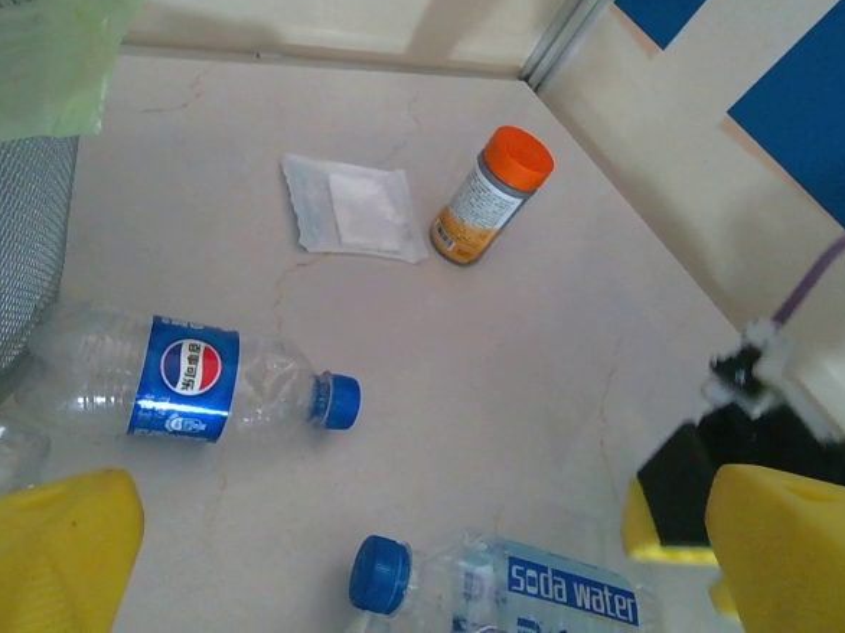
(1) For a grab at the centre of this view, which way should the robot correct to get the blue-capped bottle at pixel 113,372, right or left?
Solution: Left
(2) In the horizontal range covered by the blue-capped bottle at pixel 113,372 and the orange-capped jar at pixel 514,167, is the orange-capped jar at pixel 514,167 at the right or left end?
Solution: Right
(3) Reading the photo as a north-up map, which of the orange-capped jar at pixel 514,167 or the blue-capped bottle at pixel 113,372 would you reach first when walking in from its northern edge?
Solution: The orange-capped jar
